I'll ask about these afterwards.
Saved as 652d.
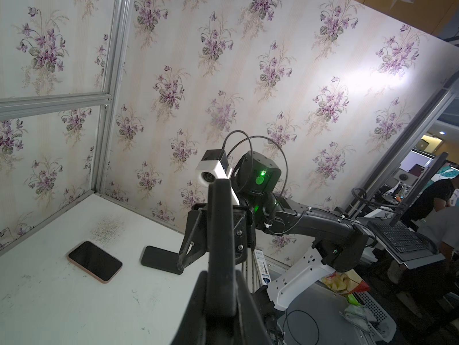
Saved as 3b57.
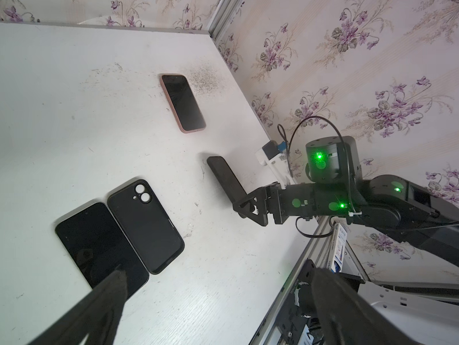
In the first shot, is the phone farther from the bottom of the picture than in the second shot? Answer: No.
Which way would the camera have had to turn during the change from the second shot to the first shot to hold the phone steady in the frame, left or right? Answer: Left.
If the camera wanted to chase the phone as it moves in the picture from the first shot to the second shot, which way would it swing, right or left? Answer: Right.
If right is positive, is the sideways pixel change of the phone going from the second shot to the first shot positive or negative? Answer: Negative.
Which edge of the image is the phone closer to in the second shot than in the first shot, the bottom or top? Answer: Top.
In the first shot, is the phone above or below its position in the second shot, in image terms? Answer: Below.
